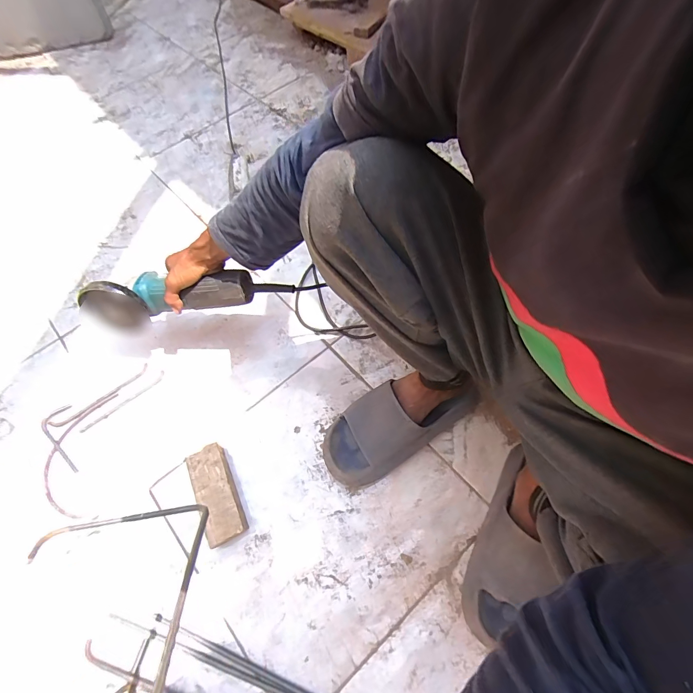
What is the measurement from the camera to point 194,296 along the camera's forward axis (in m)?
0.568

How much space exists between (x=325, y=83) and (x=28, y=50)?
1.234 meters

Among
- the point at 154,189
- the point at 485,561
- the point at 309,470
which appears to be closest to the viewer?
the point at 485,561

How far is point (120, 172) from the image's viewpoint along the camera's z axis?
109.2 cm

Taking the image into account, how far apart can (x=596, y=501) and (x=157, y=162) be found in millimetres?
1218

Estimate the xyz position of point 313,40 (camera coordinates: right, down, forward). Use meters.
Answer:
(-0.112, -0.992, 1.208)

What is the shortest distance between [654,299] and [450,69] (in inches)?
6.50

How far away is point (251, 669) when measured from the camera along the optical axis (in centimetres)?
46.5

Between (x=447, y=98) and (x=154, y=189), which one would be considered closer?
(x=447, y=98)

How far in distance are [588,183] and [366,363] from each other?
0.515 meters

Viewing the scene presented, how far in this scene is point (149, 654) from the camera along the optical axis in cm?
46.8

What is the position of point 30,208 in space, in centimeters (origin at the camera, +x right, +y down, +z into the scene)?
(-105.3, -45.5, 116.6)

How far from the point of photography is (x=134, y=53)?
129.8 centimetres

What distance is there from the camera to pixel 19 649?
467mm

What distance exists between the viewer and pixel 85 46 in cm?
134.7

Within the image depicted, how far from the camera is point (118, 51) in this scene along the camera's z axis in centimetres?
130.7

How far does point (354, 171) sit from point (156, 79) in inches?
54.74

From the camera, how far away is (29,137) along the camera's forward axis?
1143 mm

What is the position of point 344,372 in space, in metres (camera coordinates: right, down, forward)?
(-0.005, 0.051, 0.675)

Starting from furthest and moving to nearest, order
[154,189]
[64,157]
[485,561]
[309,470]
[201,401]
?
[64,157], [154,189], [201,401], [309,470], [485,561]

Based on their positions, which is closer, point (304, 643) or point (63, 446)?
point (304, 643)

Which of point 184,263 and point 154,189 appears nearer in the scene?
point 184,263

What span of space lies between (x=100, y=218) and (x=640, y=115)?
1443mm
